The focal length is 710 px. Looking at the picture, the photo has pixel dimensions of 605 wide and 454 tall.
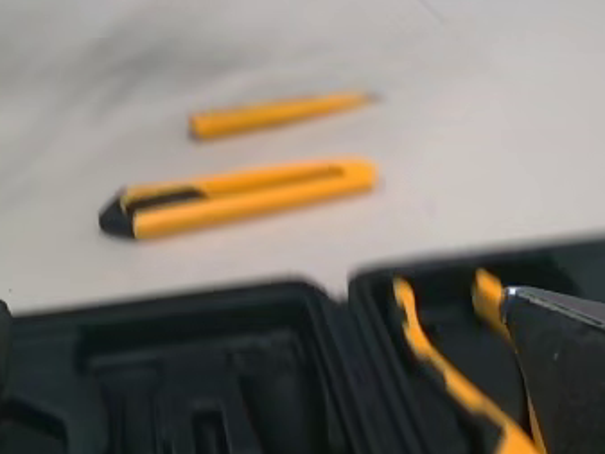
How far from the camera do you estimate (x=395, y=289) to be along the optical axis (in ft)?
0.90

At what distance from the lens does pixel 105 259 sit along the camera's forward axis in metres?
0.32

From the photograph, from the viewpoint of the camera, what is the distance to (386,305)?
0.897 ft

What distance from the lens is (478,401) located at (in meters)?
0.23

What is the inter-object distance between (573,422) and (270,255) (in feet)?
0.81

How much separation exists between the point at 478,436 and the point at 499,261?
8.5 centimetres

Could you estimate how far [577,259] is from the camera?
29.4 centimetres

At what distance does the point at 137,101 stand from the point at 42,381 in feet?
0.78

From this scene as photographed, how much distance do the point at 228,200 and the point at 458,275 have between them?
0.12 m

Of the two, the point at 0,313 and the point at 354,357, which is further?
the point at 354,357

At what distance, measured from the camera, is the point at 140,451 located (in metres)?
0.23

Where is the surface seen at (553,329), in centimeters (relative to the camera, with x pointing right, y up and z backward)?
(3.1, -1.3, -9.2)

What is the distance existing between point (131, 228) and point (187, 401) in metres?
0.12

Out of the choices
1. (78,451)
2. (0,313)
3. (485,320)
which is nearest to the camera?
(0,313)

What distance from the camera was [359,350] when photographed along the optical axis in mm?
253

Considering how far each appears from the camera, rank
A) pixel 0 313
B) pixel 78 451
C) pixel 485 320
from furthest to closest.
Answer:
1. pixel 485 320
2. pixel 78 451
3. pixel 0 313

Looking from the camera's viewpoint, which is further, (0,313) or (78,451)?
(78,451)

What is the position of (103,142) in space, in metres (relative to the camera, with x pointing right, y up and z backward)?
(-0.117, 0.050, -0.401)

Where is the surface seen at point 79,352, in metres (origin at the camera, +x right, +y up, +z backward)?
(-0.084, -0.047, -0.255)

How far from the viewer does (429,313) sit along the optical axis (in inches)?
11.01

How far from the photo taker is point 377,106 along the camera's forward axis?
437 mm

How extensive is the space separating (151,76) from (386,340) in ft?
0.94
